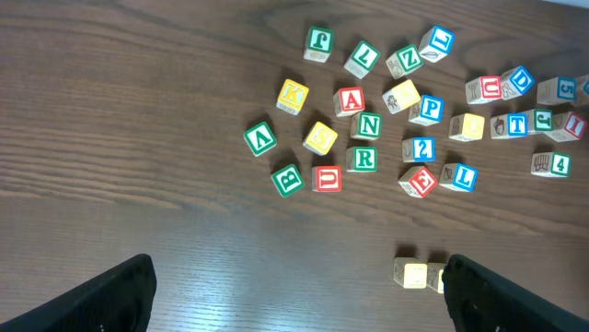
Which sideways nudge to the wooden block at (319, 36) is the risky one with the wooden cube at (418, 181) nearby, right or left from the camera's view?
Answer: Right
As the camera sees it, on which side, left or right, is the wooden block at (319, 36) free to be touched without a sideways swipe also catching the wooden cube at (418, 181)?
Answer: Left
